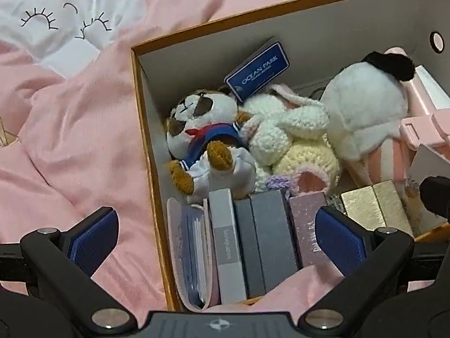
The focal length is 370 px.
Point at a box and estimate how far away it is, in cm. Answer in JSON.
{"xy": [326, 32], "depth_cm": 32.5}
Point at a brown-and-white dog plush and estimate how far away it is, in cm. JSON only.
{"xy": [204, 124], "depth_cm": 29.8}
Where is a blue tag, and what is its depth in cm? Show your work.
Pixel: (269, 63)
Edge pixels: (232, 91), (283, 51)
Apparent size = sqrt((283 - 232)^2 + (91 - 51)^2) = 65 px
Actual size ≈ 6.0 cm
Depth = focal length * actual size / apparent size = 370 * 6.0 / 65 = 34.2 cm
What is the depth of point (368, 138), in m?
0.267
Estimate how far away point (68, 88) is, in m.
0.374
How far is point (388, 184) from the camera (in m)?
0.249
